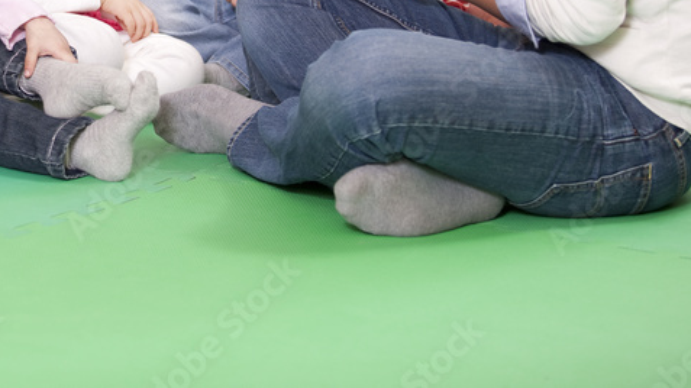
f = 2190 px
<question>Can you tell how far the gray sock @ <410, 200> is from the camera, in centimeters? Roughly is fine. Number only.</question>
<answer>320</answer>
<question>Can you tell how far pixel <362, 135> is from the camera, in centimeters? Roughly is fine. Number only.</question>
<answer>316</answer>
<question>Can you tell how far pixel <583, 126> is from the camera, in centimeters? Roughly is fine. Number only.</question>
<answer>315</answer>
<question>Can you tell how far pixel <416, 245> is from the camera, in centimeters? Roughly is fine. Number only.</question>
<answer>320</answer>
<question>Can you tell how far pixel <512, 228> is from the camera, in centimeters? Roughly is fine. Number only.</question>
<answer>325</answer>
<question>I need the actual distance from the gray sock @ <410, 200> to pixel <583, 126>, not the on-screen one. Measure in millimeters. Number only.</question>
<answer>269</answer>
